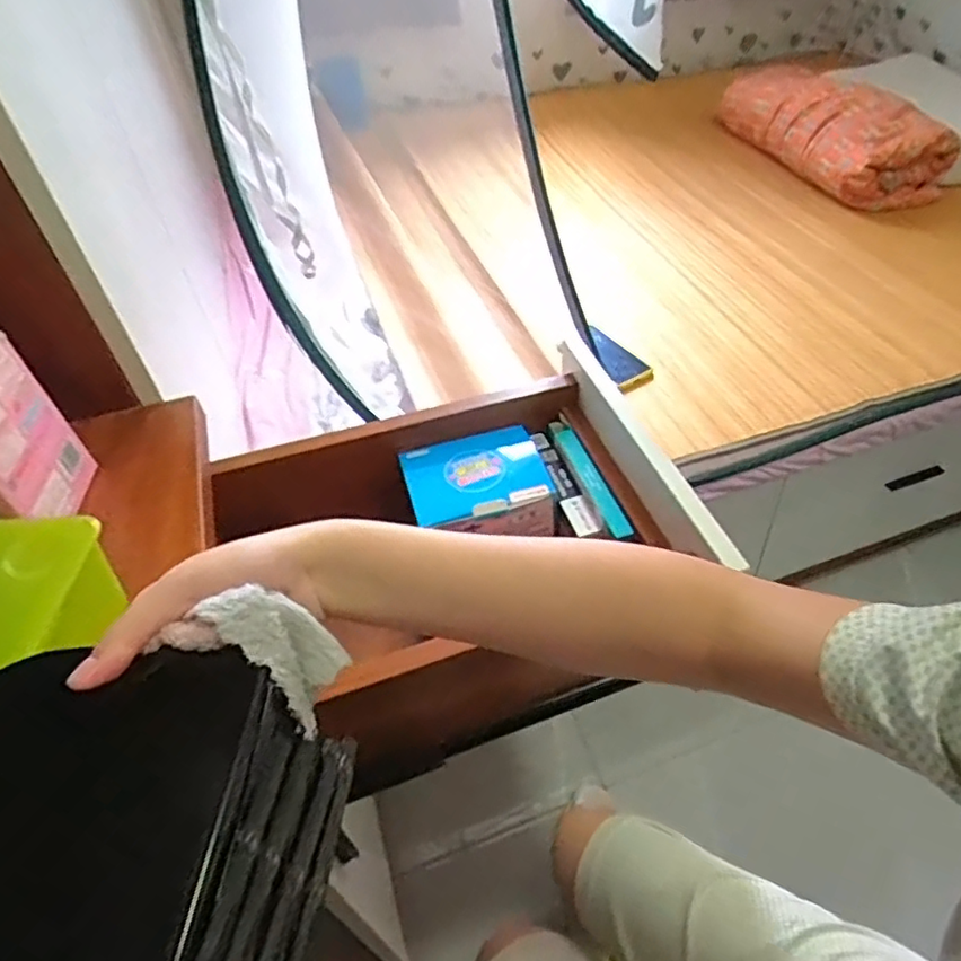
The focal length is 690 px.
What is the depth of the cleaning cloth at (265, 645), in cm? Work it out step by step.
Endpoints: (149, 644), (318, 733)
Real size ≈ 8.7 cm
Size in the image = √((318 - 149)² + (733 - 644)²) = 191 px
Distance from the camera = focal length · real size / size in the image = 690 · 8.7 / 191 = 31.4 cm
